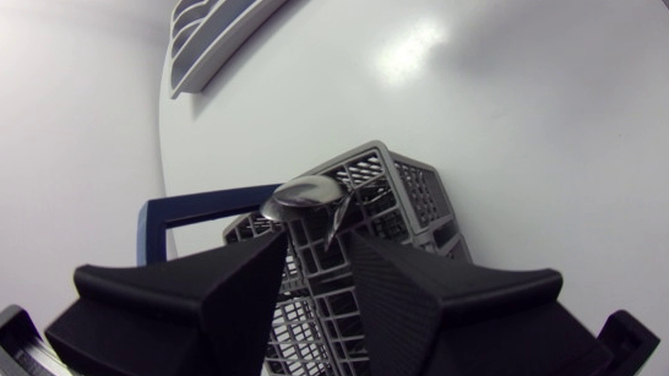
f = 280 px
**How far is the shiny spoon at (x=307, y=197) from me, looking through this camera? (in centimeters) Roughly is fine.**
13 centimeters.

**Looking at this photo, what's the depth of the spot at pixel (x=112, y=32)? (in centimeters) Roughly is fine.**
54 centimeters.

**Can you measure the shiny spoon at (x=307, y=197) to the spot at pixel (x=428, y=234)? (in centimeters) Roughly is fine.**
6 centimeters.

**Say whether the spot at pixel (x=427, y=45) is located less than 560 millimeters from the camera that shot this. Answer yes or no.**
Yes.

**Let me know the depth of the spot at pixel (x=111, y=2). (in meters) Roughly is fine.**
0.55 meters.

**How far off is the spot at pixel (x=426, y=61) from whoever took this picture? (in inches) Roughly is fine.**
9 inches.

